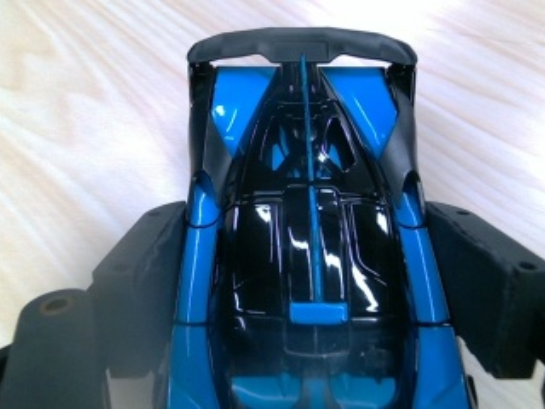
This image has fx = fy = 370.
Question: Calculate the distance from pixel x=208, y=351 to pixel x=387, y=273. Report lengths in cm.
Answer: Roughly 4 cm

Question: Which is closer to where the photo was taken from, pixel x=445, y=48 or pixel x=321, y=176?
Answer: Pixel x=321, y=176

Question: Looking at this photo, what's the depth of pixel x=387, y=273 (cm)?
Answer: Roughly 8 cm

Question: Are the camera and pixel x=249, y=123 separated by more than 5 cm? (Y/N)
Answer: Y

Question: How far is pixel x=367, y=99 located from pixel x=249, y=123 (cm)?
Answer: Roughly 3 cm

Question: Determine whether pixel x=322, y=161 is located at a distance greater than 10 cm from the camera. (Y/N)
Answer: N

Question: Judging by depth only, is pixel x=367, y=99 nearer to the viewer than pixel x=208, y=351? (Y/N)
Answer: N

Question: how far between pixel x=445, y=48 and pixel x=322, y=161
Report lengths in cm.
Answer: Roughly 12 cm

